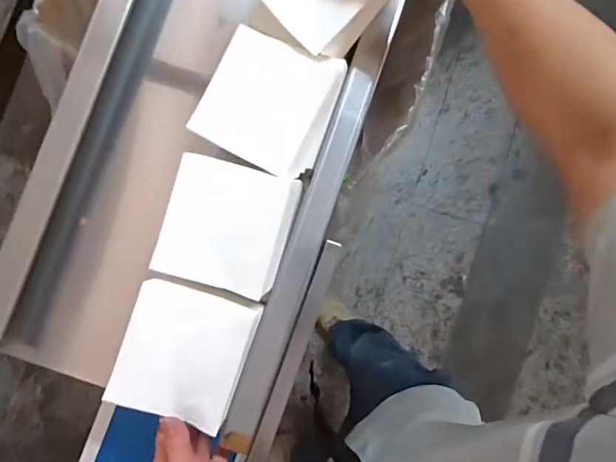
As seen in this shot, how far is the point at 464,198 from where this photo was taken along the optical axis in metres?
1.480

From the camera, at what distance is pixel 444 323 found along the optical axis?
146.1cm

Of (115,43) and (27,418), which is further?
(27,418)

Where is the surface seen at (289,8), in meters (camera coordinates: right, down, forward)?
(-0.019, -0.222, 0.444)

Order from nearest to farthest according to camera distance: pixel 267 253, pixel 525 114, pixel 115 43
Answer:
pixel 525 114 < pixel 267 253 < pixel 115 43

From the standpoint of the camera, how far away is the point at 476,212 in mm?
1464

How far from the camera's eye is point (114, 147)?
1.786 ft

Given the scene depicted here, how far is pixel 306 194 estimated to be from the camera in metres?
0.476

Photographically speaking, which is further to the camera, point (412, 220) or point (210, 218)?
point (412, 220)

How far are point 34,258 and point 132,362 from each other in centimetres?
15.6

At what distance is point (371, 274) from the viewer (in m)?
1.474

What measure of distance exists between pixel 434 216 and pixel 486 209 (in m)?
0.180

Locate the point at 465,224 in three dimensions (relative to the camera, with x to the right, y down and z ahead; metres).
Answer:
(0.521, -0.021, 1.471)

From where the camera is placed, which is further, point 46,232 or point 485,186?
point 485,186

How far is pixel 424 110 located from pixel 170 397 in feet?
4.226

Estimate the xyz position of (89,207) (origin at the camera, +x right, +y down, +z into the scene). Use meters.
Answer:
(-0.259, -0.028, 0.528)

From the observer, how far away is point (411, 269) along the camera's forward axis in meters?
1.474

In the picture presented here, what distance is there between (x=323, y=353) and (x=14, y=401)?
38.24 inches

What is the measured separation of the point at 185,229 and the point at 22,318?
0.212 m

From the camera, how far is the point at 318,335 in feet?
4.635

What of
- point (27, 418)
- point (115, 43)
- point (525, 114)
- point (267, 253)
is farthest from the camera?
point (27, 418)

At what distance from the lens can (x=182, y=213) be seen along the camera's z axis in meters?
0.426

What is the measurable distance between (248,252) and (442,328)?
3.892ft
